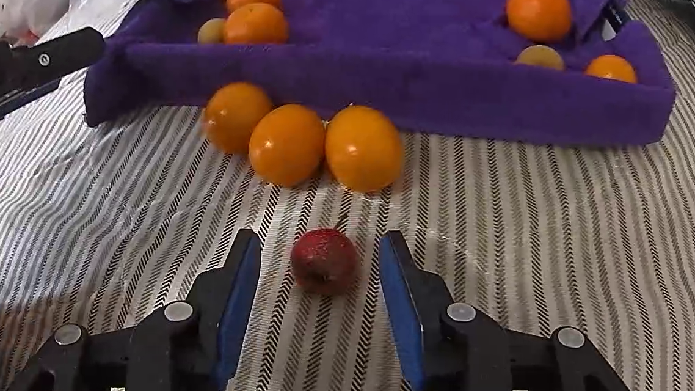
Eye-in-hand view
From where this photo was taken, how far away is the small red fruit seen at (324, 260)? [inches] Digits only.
4.8
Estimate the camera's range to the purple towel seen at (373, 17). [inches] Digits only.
9.6
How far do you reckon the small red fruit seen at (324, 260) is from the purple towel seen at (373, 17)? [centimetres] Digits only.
17.9
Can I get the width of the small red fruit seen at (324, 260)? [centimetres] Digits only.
2.4
